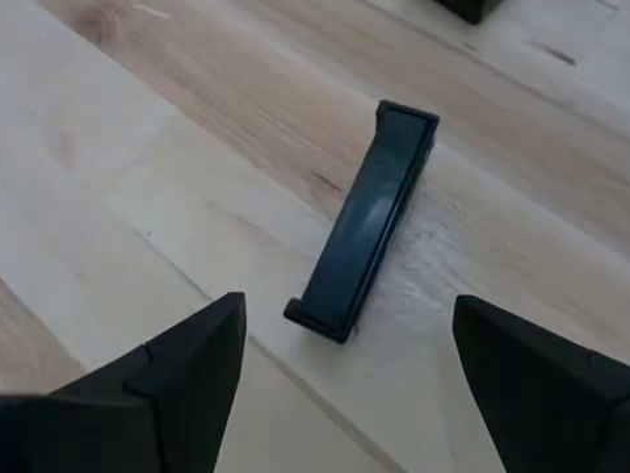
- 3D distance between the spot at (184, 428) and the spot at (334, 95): 12.1 cm.
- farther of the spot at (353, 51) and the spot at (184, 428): The spot at (353, 51).
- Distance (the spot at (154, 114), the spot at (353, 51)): 7.8 cm.
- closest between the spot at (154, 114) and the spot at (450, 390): The spot at (450, 390).
